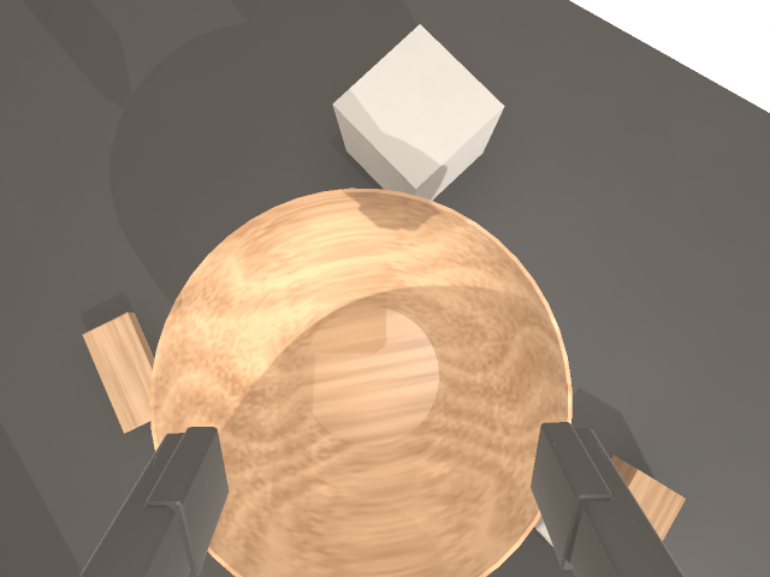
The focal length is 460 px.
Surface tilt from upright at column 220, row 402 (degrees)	30°
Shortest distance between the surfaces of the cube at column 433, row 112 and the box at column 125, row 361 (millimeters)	151 millimeters
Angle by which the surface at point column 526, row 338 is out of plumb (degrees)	22°
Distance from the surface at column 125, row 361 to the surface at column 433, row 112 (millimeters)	205 millimeters
